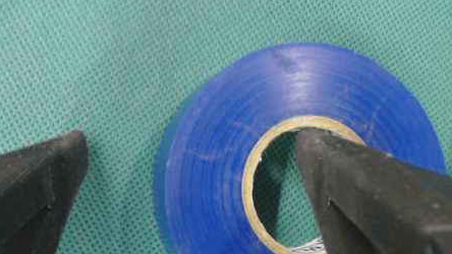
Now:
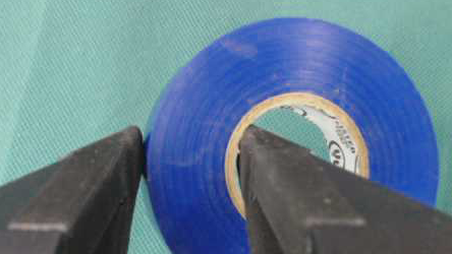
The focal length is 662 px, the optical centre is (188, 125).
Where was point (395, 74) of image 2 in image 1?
moved
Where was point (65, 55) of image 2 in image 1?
out of view
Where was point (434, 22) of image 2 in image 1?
out of view
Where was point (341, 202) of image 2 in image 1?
on the gripper
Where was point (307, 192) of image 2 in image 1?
on the gripper
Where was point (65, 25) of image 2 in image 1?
out of view
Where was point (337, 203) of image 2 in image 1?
on the gripper
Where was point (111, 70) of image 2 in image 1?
out of view
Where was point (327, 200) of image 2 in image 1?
on the gripper
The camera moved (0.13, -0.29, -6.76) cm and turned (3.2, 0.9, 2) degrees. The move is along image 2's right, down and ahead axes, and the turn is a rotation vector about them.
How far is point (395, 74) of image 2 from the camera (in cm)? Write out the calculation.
Same point in image 1: it moved, so can't triangulate
Depth by eye ≈ 16.0 cm
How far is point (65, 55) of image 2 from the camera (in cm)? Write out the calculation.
Same point in image 1: out of view, so can't triangulate
Depth by eye ≈ 23.9 cm
